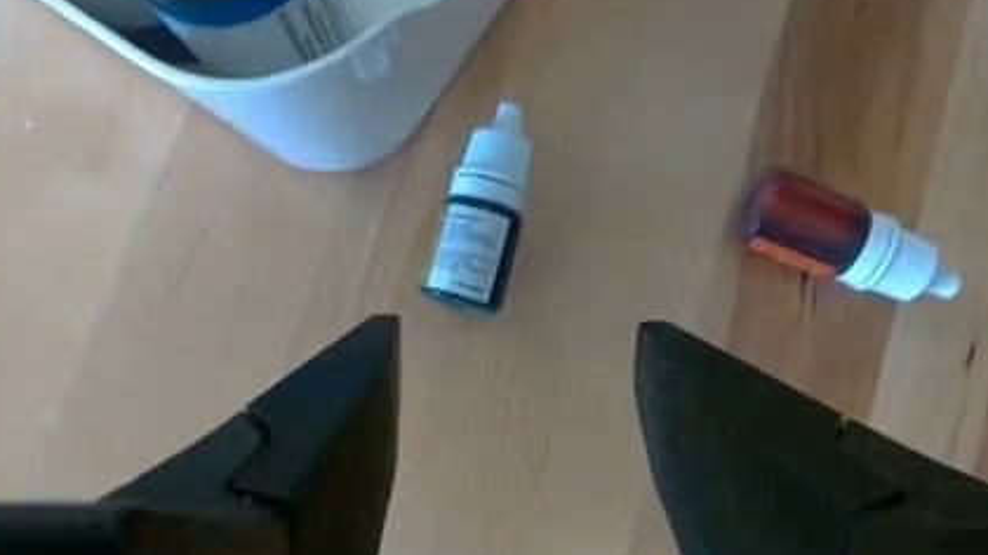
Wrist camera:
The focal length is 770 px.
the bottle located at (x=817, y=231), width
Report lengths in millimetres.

17 mm

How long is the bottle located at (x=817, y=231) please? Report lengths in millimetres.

53 mm

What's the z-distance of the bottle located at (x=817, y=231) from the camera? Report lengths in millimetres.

168 mm

